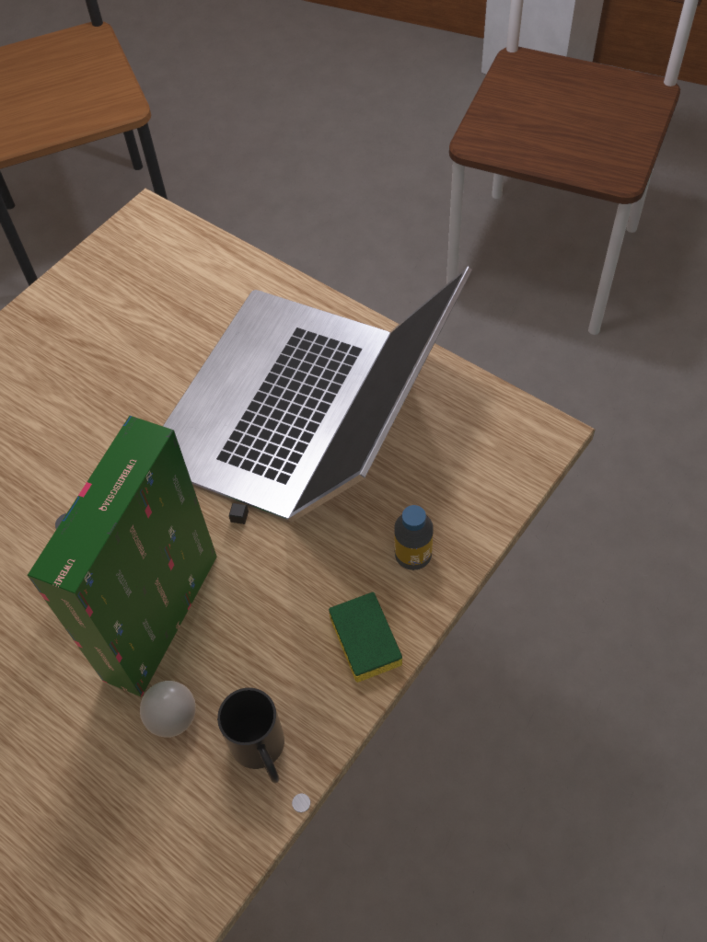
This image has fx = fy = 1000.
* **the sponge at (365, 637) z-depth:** 4.1 feet
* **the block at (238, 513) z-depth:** 4.5 feet
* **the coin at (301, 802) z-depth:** 3.9 feet
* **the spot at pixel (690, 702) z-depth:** 6.6 feet
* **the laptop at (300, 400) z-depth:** 4.8 feet
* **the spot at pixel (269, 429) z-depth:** 4.8 feet
